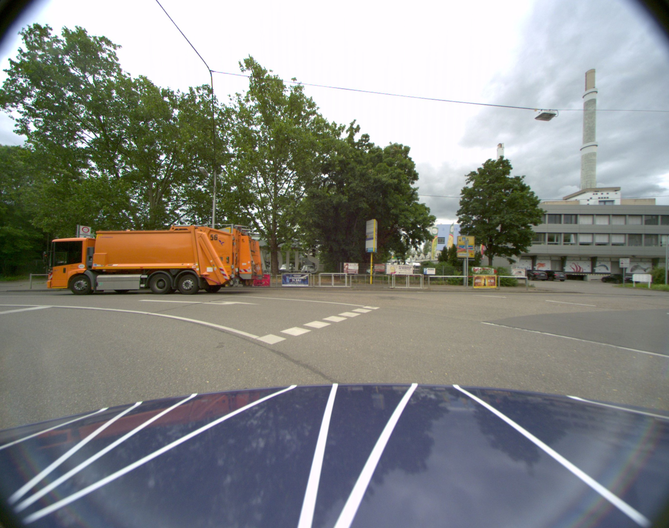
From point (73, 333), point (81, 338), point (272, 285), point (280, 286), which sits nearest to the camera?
point (81, 338)

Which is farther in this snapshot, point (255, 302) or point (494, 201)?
point (494, 201)

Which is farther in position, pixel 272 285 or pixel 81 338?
pixel 272 285

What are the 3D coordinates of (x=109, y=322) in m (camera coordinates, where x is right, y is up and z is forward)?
(-6.18, -1.53, 6.41)

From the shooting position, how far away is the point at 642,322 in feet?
23.6

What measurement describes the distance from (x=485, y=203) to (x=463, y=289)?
28.6ft

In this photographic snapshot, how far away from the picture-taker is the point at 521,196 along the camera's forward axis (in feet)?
61.9

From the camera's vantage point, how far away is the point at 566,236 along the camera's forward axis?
40.6 meters

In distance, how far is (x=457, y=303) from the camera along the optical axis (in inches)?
407

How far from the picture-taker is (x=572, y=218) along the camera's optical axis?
3906cm

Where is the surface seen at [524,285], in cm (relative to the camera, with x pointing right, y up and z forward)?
(1613, -162, 2008)

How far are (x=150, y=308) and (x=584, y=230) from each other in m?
56.8

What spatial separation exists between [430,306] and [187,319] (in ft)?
27.5

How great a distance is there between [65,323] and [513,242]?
28914 mm

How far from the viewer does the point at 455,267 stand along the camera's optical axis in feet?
66.7

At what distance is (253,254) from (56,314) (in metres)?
7.35

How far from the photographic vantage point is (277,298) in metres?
11.2

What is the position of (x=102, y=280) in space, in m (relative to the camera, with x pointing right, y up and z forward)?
(-11.19, -0.65, 11.27)

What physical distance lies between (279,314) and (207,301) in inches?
169

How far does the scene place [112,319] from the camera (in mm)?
6809

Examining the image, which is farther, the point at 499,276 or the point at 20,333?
the point at 499,276

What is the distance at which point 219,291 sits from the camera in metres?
13.3

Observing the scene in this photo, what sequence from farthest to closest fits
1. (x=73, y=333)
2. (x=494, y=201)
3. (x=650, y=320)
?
(x=494, y=201) > (x=650, y=320) > (x=73, y=333)
